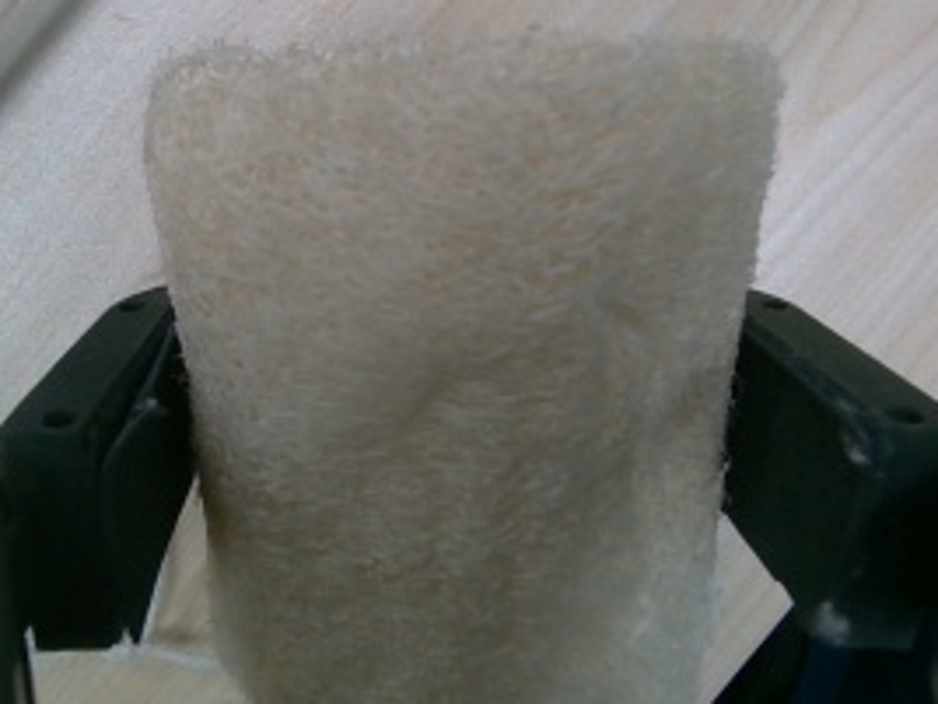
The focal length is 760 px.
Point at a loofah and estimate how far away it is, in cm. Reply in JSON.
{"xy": [456, 218], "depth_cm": 6.3}
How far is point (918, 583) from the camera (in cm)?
6.8
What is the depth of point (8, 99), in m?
0.12
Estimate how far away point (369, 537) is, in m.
0.07
